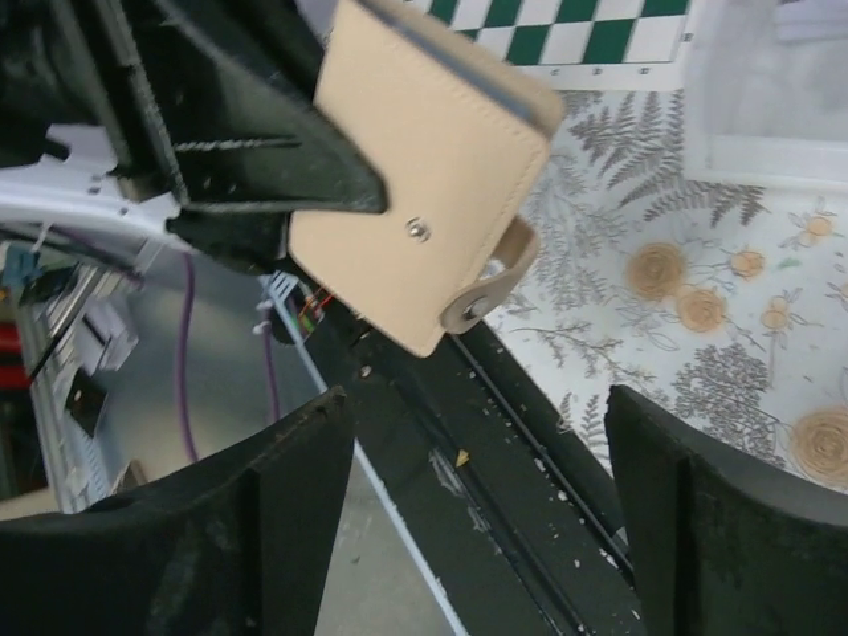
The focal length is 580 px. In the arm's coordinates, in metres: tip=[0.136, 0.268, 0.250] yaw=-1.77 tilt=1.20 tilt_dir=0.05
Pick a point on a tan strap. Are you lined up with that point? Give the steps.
Tan strap: at (482, 297)
Going straight down, the gripper lands at: (699, 438)
Offset right in the image ~ -0.023 m
Offset up in the image ~ 0.040 m
Image right, in the arm's axes = (cos(yaw), sin(yaw)) = (cos(-1.77), sin(-1.77)) = (-0.198, -0.980)
Image up, in the arm's axes = (-sin(yaw), cos(yaw)) = (0.980, -0.198)
Move = offset right * image right + offset up * image up = -0.023 * (-0.198, -0.980) + 0.040 * (0.980, -0.198) = (0.044, 0.015) m
Target = tip + move = (0.136, 0.268) + (0.044, 0.015) = (0.180, 0.283) m
Distance to move = sqrt(0.044**2 + 0.015**2) = 0.046 m
Lined up (within 0.02 m)? 0.046 >= 0.02, so no
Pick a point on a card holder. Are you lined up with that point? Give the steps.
Card holder: at (451, 146)
Going straight down, the gripper lands at: (699, 438)
Offset right in the image ~ -0.006 m
Offset up in the image ~ 0.072 m
Image right, in the arm's axes = (cos(yaw), sin(yaw)) = (cos(-1.77), sin(-1.77)) = (-0.198, -0.980)
Image up, in the arm's axes = (-sin(yaw), cos(yaw)) = (0.980, -0.198)
Move = offset right * image right + offset up * image up = -0.006 * (-0.198, -0.980) + 0.072 * (0.980, -0.198) = (0.072, -0.008) m
Target = tip + move = (0.136, 0.268) + (0.072, -0.008) = (0.208, 0.260) m
Distance to move = sqrt(0.072**2 + (-0.008)**2) = 0.072 m
Lined up (within 0.02 m)? 0.072 >= 0.02, so no
